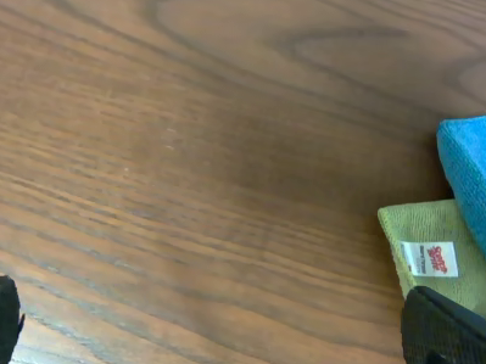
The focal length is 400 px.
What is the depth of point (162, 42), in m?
0.29
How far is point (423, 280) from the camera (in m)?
0.25
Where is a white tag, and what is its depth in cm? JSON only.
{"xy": [429, 256], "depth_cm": 24.5}
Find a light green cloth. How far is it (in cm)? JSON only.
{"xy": [429, 220], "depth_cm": 25.9}
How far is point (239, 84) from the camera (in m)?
0.29
